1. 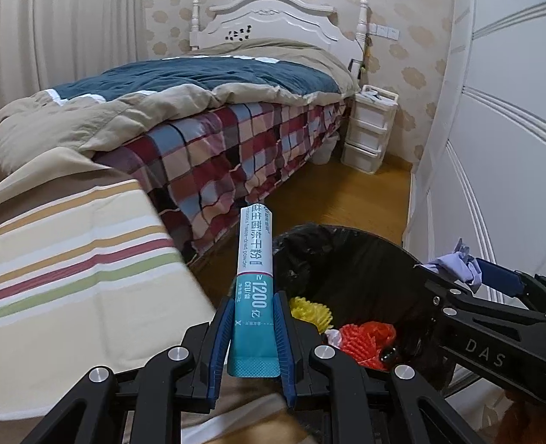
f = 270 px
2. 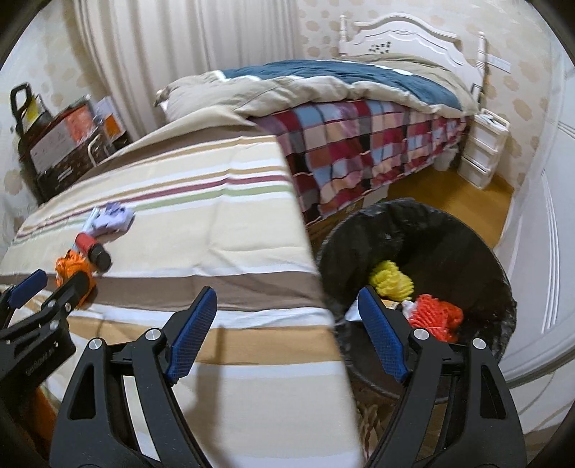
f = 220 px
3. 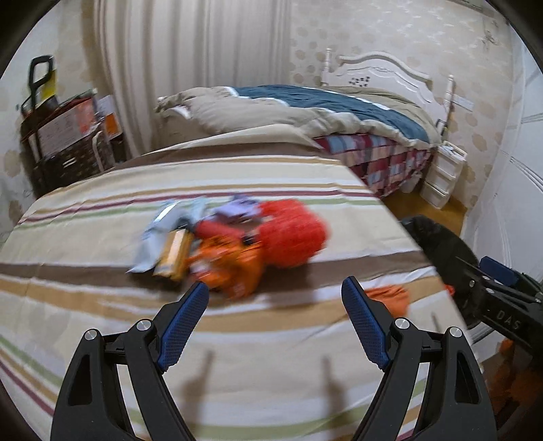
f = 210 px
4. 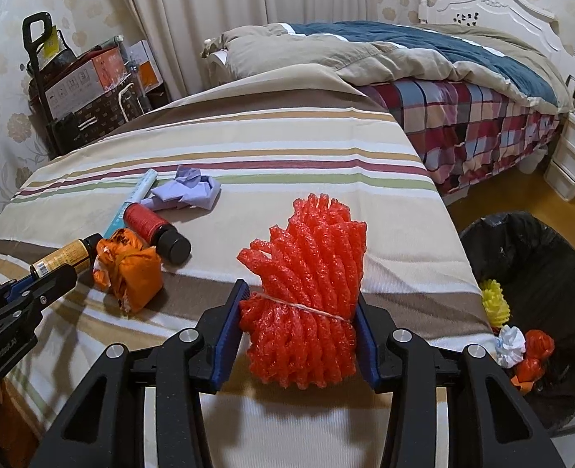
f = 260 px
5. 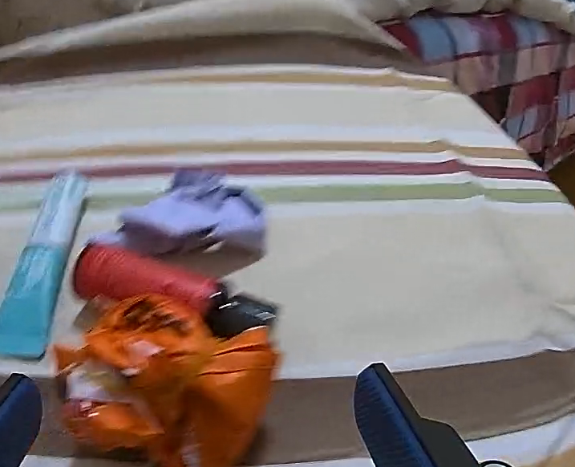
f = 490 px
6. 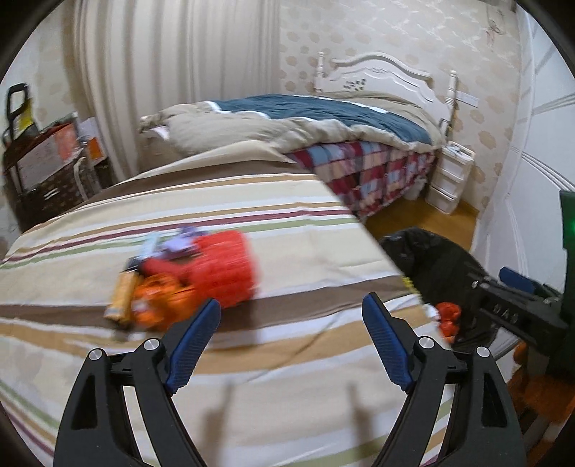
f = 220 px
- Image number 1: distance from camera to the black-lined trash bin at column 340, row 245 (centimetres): 35.7
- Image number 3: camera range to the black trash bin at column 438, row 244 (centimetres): 37.0
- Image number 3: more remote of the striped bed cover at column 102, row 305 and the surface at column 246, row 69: surface at column 246, row 69
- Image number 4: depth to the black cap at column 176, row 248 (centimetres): 15.6
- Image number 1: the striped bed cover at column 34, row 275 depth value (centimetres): 15.7
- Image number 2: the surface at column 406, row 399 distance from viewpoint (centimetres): 4.2
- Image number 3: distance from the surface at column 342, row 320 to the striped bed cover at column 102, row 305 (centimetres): 21.9
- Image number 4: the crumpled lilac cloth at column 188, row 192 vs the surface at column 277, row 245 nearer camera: surface at column 277, row 245
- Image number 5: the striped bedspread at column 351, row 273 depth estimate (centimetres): 19.5
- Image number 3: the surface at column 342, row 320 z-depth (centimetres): 15.2
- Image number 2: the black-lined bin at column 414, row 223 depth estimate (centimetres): 28.9
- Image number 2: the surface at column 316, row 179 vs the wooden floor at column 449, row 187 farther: wooden floor at column 449, row 187
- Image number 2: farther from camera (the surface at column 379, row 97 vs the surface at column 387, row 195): surface at column 387, row 195
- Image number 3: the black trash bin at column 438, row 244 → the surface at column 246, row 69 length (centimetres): 228.7
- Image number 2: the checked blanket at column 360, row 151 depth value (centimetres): 63.7
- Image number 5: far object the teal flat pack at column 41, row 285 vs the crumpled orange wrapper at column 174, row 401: teal flat pack
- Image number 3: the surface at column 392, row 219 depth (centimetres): 25.3
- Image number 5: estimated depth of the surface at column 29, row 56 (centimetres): 31.9
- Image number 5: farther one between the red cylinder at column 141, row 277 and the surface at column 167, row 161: surface at column 167, row 161
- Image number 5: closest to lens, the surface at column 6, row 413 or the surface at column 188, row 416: surface at column 6, row 413
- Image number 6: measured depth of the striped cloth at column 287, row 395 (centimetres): 12.3
